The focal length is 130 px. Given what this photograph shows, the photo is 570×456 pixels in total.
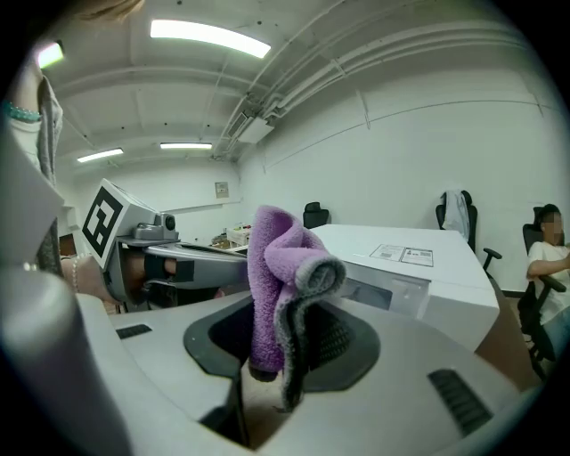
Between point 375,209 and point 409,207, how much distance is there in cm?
42.4

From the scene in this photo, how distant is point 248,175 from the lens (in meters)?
4.079

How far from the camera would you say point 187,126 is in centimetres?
236.9

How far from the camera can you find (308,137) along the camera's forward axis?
2168mm

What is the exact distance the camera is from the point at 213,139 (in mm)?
3142

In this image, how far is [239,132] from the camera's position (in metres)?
2.609

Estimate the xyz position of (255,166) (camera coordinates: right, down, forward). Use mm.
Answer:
(-897, -1779, 3712)

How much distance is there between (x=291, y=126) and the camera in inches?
94.84

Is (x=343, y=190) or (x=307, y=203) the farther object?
(x=307, y=203)

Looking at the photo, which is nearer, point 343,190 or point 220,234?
point 343,190

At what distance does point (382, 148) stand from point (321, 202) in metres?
1.212

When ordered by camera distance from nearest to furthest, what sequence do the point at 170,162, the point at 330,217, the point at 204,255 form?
the point at 204,255 < the point at 330,217 < the point at 170,162

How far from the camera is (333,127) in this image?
1778 mm

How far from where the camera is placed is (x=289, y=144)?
101.09 inches

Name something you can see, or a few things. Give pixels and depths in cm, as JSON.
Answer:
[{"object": "purple cloth", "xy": [275, 268], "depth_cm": 7.5}]

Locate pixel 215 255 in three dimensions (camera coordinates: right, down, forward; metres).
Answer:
(-0.068, 0.028, 0.121)

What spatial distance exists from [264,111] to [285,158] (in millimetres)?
1040

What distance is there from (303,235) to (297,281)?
0.049 meters
